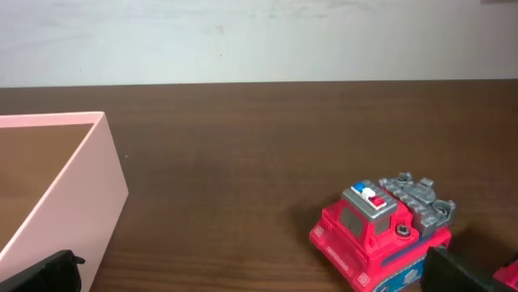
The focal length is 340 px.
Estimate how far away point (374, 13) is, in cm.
53.7
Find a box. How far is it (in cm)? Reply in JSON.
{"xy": [19, 187], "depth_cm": 36.8}
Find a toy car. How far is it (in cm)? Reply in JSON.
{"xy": [375, 233], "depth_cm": 23.6}
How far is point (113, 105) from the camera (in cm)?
56.3
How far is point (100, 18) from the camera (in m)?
0.57
